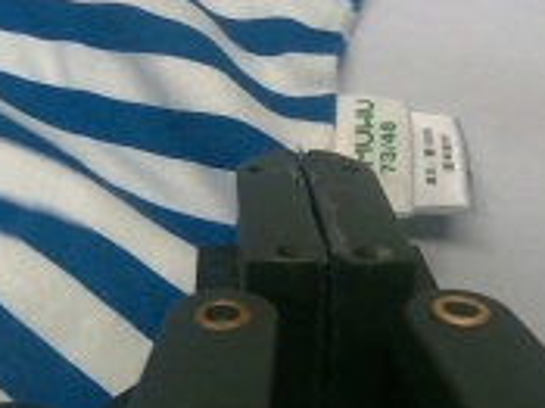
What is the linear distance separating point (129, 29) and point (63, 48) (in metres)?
0.015

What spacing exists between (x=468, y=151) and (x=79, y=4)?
0.297 ft

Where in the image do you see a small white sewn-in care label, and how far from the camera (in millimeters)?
(403,157), 121 millimeters

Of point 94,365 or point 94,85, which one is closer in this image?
point 94,365

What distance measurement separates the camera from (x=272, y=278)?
0.260 ft

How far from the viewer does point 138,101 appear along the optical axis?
0.449 feet

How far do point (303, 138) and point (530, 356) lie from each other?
0.068m

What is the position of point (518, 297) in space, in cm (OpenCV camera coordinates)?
(4.0, 1.5, 11.1)

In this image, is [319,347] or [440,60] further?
[440,60]

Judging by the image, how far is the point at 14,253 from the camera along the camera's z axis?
121 millimetres

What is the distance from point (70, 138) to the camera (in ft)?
0.438

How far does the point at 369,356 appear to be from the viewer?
0.080m

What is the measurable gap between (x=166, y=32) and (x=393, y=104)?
52 mm

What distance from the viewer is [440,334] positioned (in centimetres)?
6.9

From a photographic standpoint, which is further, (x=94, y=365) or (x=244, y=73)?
(x=244, y=73)

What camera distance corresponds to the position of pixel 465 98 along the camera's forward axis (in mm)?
133

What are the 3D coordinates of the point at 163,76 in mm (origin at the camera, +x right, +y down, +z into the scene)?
(-22, -26, 139)

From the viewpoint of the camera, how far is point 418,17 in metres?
0.144
